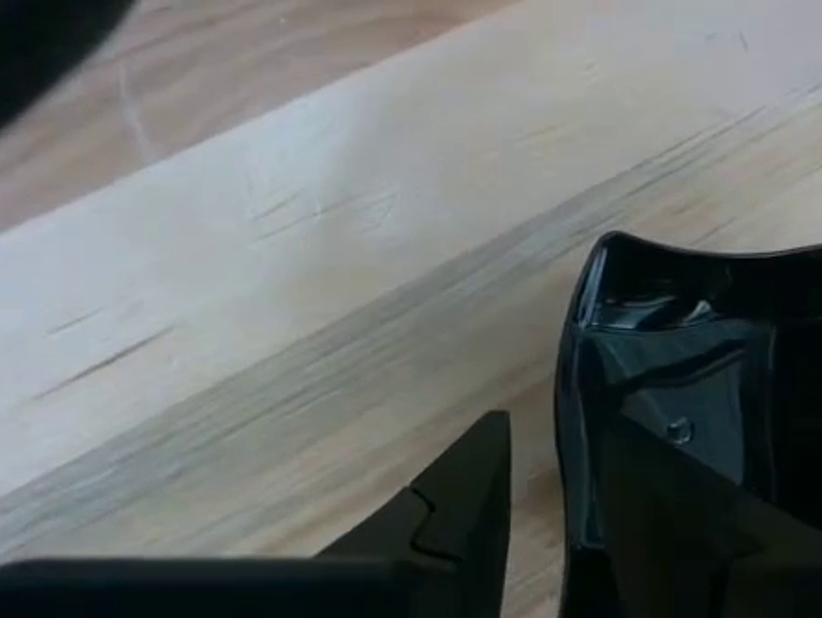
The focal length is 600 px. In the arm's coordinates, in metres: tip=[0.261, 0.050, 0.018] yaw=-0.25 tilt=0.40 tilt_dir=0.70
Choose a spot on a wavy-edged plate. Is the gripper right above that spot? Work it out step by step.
Wavy-edged plate: at (775, 399)
Spot straight below the gripper: (511, 415)
Gap right in the picture ≈ 0.056 m
Gap up in the picture ≈ 0.004 m
Picture right, in the arm's axes = (cos(yaw), sin(yaw)) = (cos(-0.25), sin(-0.25)) = (0.969, -0.247)
Picture up, in the arm's axes = (-sin(yaw), cos(yaw)) = (0.247, 0.969)
Move = gap right × picture right + gap up × picture up = 0.056 × (0.969, -0.247) + 0.004 × (0.247, 0.969) = (0.055, -0.010) m
New position = tip + move = (0.261, 0.050) + (0.055, -0.010) = (0.316, 0.040) m
Distance to move = √(0.055² + (-0.010)²) = 0.056 m
Lined up (within 0.02 m)? 0.056 ≥ 0.02, so no
